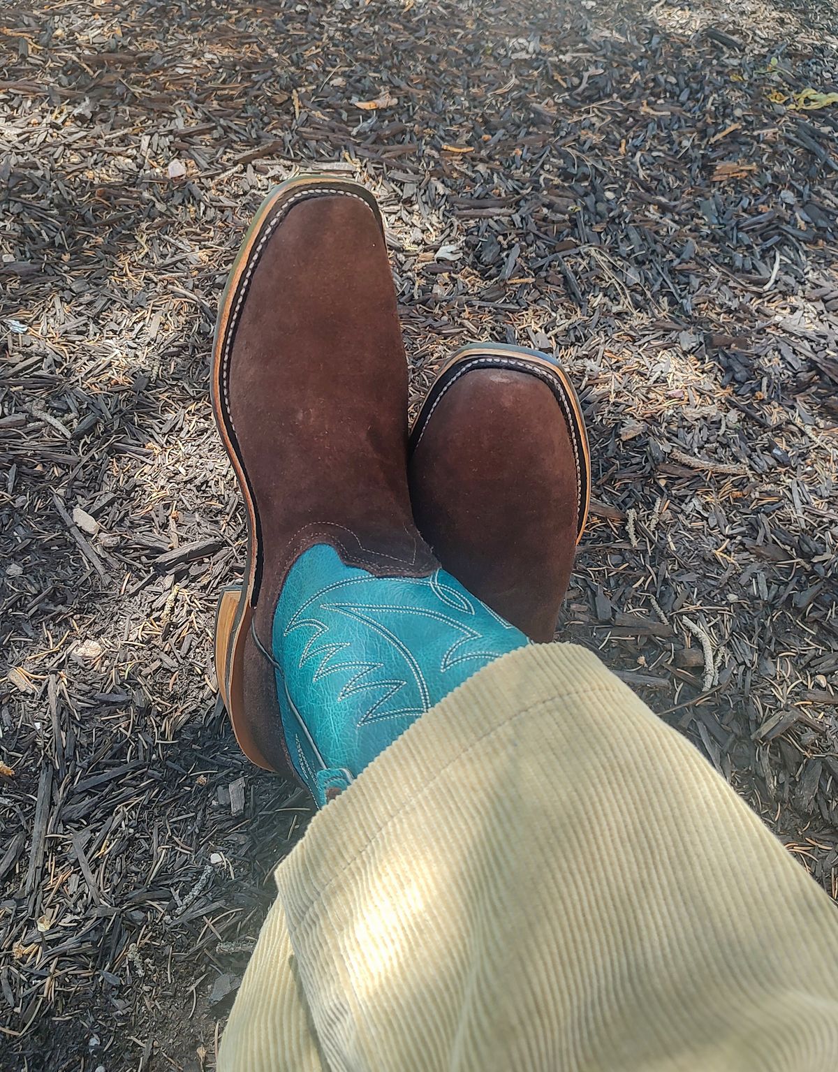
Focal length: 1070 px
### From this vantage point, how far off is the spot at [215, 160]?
It's 676 millimeters away.

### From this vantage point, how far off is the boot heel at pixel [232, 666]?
It's 513 millimeters away.

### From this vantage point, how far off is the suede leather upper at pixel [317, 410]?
It's 556 millimeters away.

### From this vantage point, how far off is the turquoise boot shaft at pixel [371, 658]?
It's 455 millimeters away.

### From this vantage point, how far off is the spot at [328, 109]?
It's 701 millimeters away.

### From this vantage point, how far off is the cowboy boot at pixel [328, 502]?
It's 543 millimeters away.

